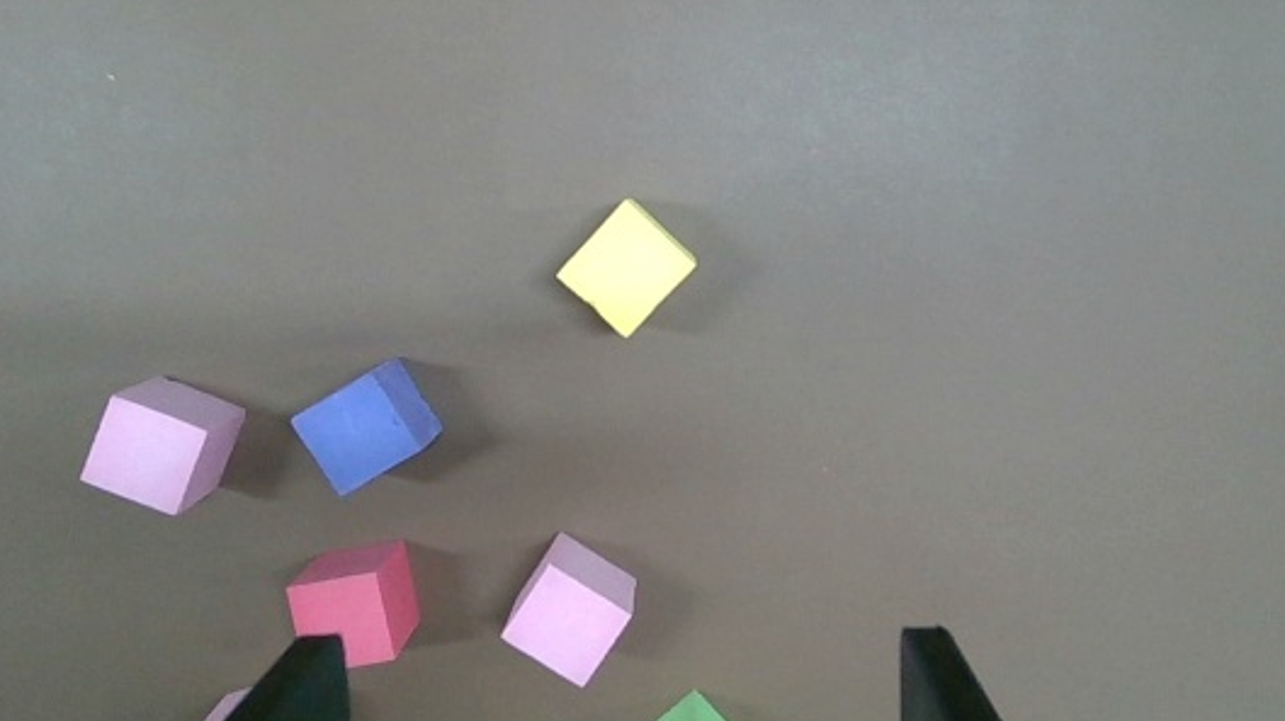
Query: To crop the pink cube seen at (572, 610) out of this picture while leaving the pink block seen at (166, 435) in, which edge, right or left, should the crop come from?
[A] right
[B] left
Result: A
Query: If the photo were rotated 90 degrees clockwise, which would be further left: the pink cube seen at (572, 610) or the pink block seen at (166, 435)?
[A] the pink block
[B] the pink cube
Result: B
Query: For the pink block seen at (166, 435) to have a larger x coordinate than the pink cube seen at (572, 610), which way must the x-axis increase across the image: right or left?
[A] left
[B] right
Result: A
